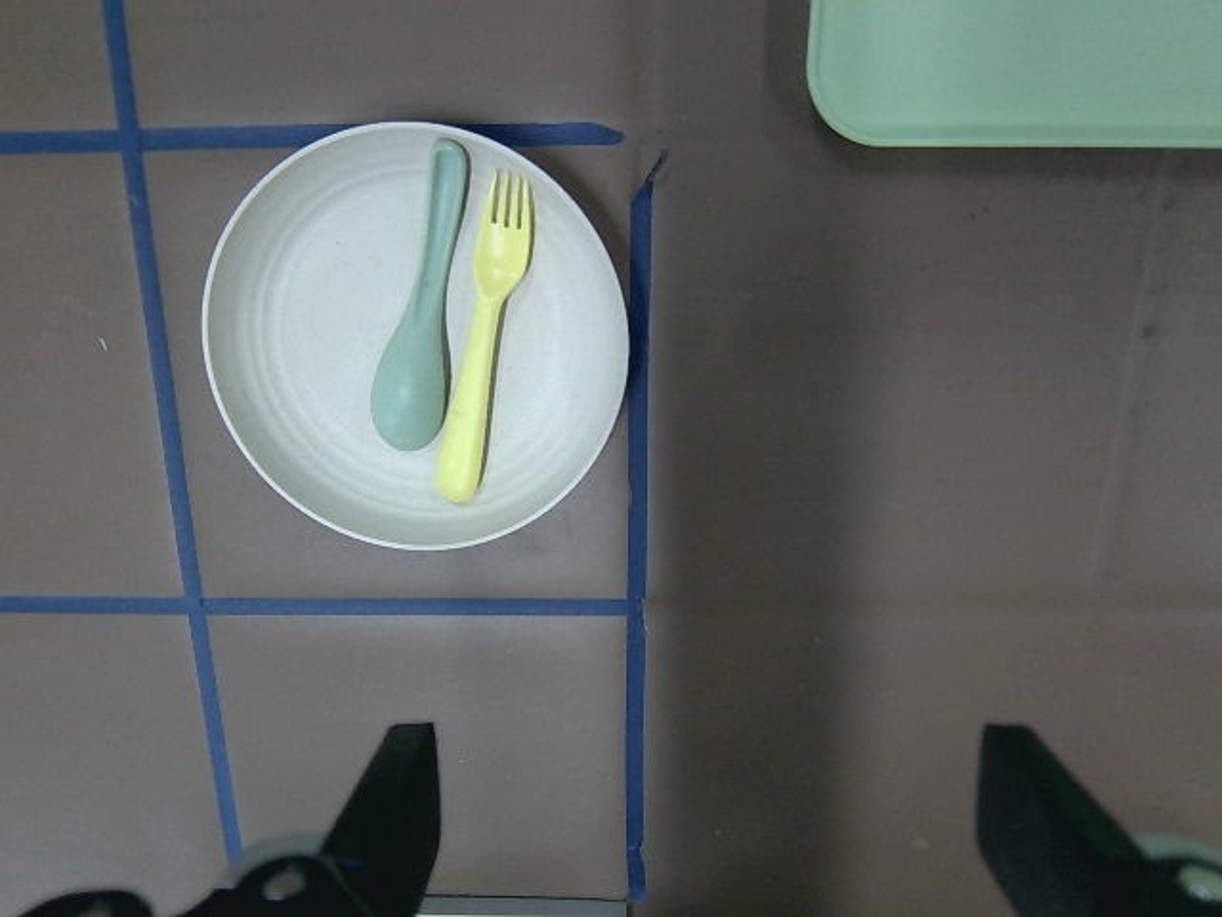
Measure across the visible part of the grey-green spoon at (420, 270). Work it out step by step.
True size ≈ 14.9 cm
Edges: (403, 449), (432, 149)
Apparent size = √((432 − 403)² + (449 − 149)²) = 301 px
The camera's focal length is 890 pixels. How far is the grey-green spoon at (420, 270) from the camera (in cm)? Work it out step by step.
Distance = focal length × true size ÷ apparent size = 890 × 14.9 ÷ 301 = 44.1 cm
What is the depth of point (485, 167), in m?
0.416
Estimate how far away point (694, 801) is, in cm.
52.7
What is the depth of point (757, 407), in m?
0.455
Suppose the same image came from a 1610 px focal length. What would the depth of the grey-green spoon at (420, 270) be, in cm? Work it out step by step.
Distance = focal length × true size ÷ apparent size = 1610 × 14.9 ÷ 301 = 79.7 cm
